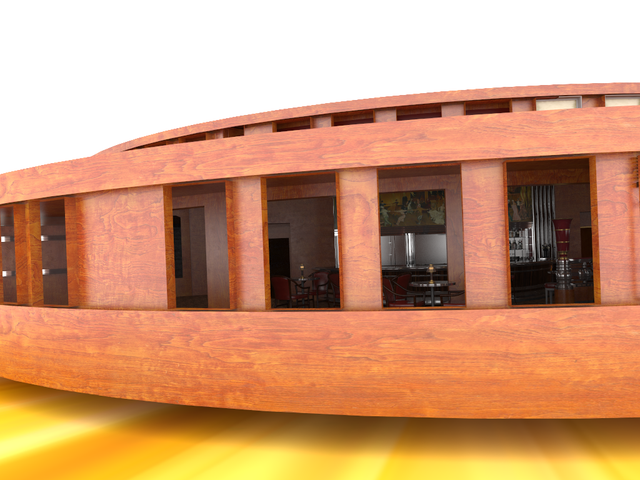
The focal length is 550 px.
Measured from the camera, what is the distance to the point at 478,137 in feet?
17.7

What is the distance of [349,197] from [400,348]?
1647mm

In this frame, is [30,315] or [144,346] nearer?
[144,346]

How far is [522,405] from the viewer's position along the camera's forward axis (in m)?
5.36

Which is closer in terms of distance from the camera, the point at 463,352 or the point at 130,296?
the point at 463,352

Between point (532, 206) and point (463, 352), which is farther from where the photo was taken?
point (532, 206)

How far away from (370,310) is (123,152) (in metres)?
3.48

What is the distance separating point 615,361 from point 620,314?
0.45m

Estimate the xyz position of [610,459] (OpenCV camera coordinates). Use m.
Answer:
(2.83, 2.06, 5.39)

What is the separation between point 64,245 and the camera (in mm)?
13596

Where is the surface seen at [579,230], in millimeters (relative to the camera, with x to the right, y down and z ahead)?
(8059, -520, 17198)

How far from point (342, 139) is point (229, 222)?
1572mm

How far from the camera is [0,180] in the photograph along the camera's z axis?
8.01 meters

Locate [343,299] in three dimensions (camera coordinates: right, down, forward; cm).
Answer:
(25, 55, 588)

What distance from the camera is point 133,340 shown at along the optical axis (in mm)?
6592

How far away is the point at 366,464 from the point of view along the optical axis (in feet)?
18.0

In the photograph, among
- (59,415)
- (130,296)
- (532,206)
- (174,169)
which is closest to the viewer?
(174,169)

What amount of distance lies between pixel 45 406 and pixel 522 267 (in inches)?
470

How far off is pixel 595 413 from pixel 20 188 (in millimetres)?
7561

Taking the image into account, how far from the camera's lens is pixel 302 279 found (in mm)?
9791

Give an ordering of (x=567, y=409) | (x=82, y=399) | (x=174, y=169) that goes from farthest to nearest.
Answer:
(x=82, y=399)
(x=174, y=169)
(x=567, y=409)

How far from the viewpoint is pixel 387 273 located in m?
15.0

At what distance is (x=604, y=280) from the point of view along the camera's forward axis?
216 inches
